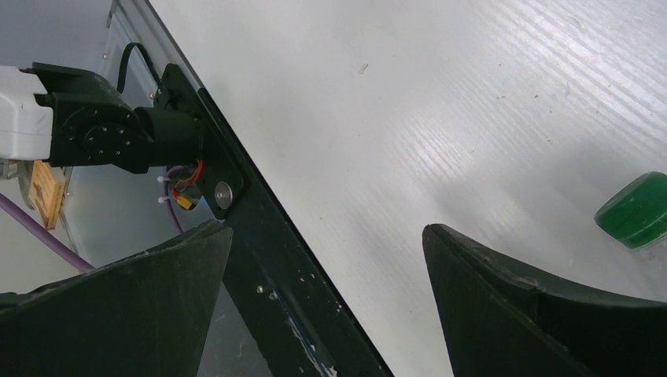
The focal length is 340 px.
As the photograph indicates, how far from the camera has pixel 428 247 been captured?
5.72 inches

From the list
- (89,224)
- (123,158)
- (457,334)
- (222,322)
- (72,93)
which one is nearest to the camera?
(457,334)

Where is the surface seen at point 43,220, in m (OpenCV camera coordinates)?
(-0.676, 0.078, 0.790)

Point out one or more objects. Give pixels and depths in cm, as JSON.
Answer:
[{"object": "green cap", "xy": [635, 210], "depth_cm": 13.8}]

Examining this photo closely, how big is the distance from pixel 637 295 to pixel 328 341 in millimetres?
223

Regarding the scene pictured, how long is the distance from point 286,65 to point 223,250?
0.21 metres

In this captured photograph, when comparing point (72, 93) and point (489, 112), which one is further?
point (72, 93)

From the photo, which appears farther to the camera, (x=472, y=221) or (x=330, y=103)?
(x=330, y=103)

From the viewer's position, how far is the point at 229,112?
14.23 inches

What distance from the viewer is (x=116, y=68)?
1.710 ft

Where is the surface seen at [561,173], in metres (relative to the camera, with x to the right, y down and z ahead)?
(0.129, -0.008, 0.188)

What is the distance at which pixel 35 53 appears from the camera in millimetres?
488

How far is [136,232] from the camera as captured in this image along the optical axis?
53.6 centimetres

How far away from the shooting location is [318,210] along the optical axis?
0.30 m

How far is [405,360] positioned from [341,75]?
0.23 metres

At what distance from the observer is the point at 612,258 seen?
177 millimetres

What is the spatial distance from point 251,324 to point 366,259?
6.87 inches

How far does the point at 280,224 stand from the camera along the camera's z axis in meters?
0.33
